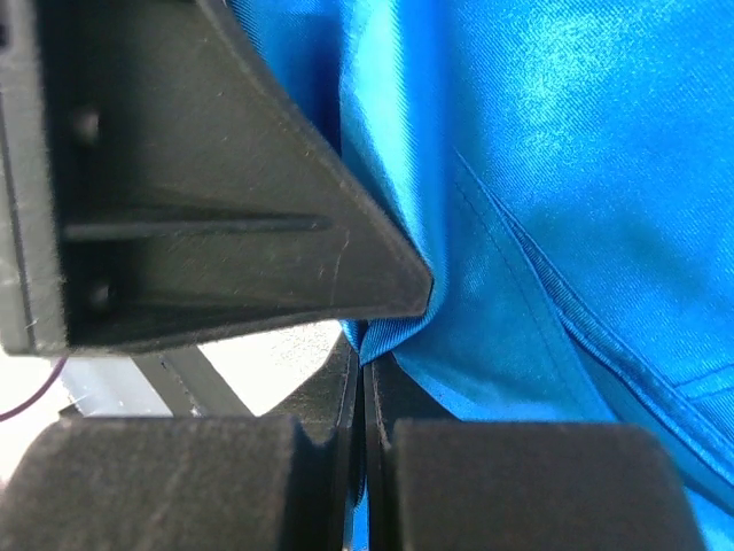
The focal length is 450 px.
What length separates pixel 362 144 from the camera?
0.114m

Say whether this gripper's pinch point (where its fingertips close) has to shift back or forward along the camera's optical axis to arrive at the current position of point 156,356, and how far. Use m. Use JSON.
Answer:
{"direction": "forward", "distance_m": 0.212}

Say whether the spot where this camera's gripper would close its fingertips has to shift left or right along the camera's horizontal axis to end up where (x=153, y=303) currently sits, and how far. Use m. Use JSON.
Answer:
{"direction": "left", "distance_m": 0.042}

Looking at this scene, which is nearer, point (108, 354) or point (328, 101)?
point (108, 354)

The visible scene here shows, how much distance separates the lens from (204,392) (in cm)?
32.4

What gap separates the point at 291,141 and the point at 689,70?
3.25 inches

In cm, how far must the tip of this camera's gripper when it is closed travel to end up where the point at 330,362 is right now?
4.0

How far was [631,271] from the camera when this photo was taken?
4.49 inches

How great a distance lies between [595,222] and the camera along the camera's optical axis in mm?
113

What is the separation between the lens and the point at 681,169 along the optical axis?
10.1cm

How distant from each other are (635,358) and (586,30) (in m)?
0.082

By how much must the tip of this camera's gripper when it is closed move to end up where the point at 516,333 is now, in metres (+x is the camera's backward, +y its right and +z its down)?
(0.021, 0.044, -0.004)

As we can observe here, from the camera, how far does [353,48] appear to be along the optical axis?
11.2 centimetres

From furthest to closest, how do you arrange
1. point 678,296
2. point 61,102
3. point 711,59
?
point 678,296 → point 711,59 → point 61,102

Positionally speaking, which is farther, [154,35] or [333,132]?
[333,132]

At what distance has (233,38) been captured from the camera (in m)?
0.072

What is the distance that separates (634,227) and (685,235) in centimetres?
1.1

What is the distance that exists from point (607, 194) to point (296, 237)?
76 mm

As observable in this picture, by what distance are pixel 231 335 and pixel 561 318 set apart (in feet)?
0.287

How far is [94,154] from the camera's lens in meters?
0.079

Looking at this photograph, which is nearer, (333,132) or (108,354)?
(108,354)

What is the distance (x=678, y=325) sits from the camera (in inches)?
4.44

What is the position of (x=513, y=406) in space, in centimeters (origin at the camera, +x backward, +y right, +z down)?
(-13.5, 4.4, 3.8)

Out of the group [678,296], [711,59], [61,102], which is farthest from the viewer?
[678,296]

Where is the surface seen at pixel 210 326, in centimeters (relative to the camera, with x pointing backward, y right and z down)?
(-9.0, -3.1, 0.9)

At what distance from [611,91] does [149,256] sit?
0.106 m

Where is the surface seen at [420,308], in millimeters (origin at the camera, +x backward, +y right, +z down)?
(-111, 13, 7)
